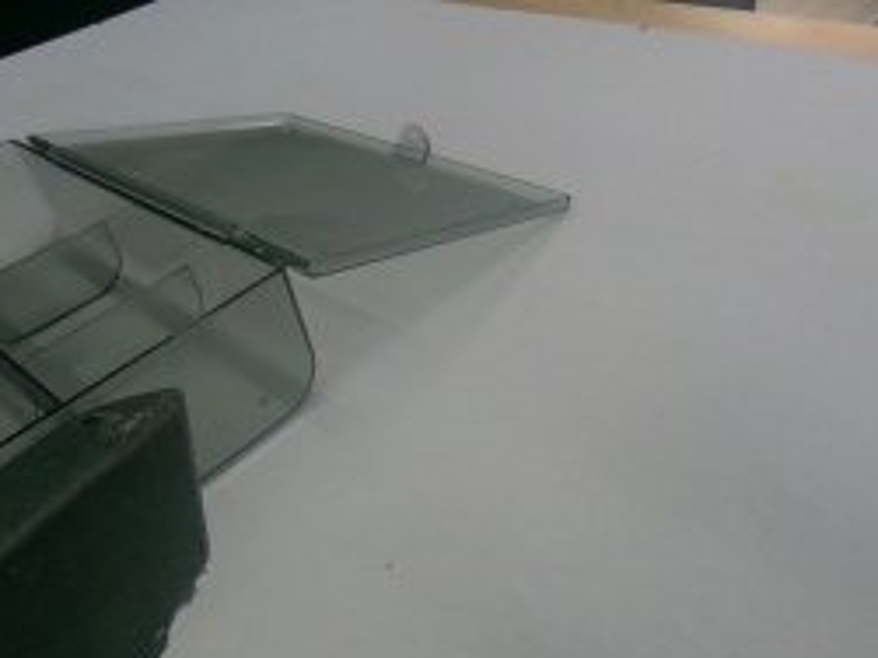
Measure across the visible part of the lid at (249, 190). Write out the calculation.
Physical size ~ 15.6 cm
Opposite edges: (89, 175), (528, 216)
Apparent size = sqrt((528 - 89)**2 + (216 - 175)**2) = 441 px
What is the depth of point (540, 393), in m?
0.22
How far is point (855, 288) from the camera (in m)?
0.24
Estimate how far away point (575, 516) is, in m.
0.19
